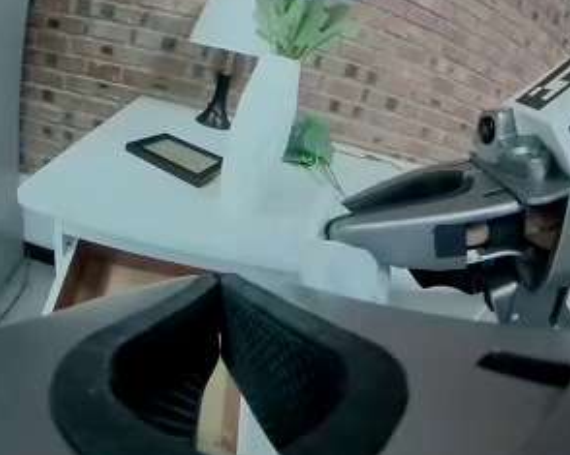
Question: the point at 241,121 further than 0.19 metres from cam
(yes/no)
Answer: Yes.

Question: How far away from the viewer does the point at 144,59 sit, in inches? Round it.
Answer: 26

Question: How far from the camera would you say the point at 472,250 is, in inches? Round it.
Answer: 6

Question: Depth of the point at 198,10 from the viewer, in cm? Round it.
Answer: 63

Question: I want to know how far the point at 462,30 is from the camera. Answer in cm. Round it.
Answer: 84

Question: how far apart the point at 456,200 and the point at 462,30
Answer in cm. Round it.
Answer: 109

